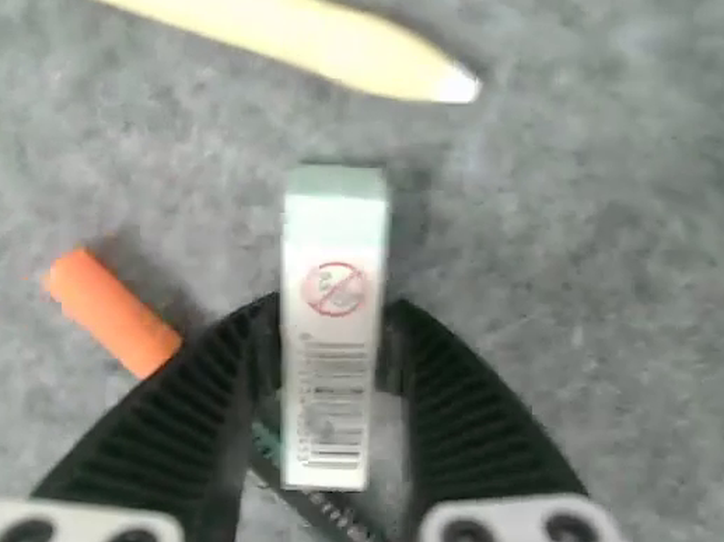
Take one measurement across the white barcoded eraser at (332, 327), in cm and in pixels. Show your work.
True size ~ 1.8 cm
Opposite edges: (282, 325), (380, 330)
Apparent size = sqrt((380 - 282)**2 + (330 - 325)**2) = 98 px
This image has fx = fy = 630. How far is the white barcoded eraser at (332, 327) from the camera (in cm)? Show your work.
Depth = focal length * true size / apparent size = 630 * 1.8 / 98 = 11.6 cm
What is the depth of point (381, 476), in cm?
13.9
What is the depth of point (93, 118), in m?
0.106
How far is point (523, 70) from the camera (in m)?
0.102
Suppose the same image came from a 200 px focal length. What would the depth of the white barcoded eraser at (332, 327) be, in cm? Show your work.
Depth = focal length * true size / apparent size = 200 * 1.8 / 98 = 3.7 cm
